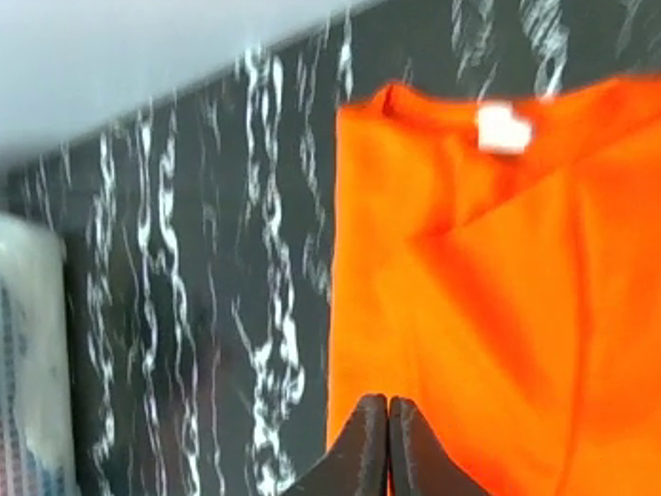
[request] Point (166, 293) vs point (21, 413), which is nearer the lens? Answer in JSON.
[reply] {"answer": "point (166, 293)"}
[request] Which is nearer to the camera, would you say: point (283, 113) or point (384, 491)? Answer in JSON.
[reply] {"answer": "point (384, 491)"}
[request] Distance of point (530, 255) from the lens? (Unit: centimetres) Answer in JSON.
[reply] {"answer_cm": 29.7}
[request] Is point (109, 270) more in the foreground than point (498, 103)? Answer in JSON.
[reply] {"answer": false}
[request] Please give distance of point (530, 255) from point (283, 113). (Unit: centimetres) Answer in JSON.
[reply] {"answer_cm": 21.1}
